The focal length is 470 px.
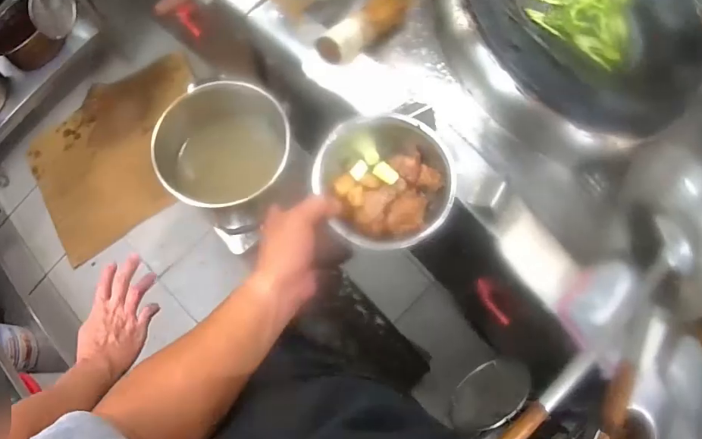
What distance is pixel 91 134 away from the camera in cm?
147.8

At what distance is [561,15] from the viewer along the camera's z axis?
662 mm

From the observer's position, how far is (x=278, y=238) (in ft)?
1.475

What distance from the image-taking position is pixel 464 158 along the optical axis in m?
0.666

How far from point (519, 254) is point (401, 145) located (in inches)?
9.20

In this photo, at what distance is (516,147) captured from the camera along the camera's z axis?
2.452ft

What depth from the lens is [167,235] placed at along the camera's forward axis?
1.387 m

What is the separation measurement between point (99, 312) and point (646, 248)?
2.679 feet

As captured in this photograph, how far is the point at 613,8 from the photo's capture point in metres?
0.685

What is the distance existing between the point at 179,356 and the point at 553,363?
71.1 centimetres

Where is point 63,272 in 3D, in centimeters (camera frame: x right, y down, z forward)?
(-99.3, 17.3, 139.7)

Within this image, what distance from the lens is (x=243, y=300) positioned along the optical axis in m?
0.426

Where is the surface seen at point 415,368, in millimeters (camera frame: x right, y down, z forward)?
(209, 453, 1388)

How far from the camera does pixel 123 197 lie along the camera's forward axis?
139.0 centimetres

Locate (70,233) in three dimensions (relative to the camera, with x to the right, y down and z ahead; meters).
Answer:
(-0.969, 0.033, 1.419)
